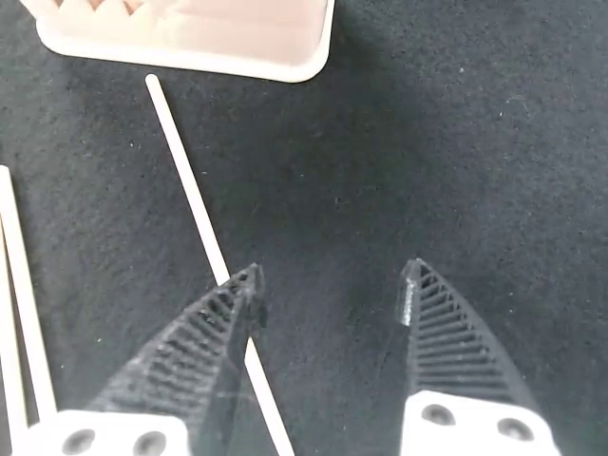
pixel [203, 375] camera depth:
8.9 centimetres.
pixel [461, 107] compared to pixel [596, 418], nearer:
Pixel [596, 418].
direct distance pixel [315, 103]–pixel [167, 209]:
8.6 centimetres.
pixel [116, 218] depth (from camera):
19.2 centimetres.
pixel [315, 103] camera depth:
20.9 centimetres.
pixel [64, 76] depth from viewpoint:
21.1 centimetres.
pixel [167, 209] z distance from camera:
19.4 centimetres.
